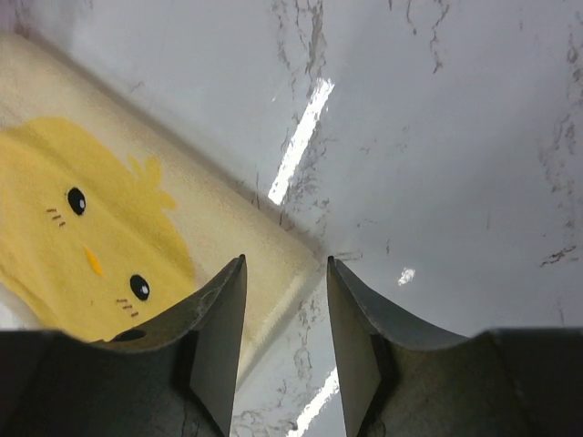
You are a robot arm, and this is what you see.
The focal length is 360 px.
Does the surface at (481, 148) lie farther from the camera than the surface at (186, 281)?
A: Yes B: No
B: No
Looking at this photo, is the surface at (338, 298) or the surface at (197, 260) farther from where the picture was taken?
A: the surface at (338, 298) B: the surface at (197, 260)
B: the surface at (197, 260)
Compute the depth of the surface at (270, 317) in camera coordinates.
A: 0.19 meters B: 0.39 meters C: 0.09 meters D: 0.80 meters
A: 0.19 meters
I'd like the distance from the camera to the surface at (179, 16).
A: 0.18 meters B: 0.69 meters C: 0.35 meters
A: 0.18 meters
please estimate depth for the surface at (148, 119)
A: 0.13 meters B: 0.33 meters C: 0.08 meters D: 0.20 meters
D: 0.20 meters
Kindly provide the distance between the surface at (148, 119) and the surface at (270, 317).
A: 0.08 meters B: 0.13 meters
B: 0.13 meters
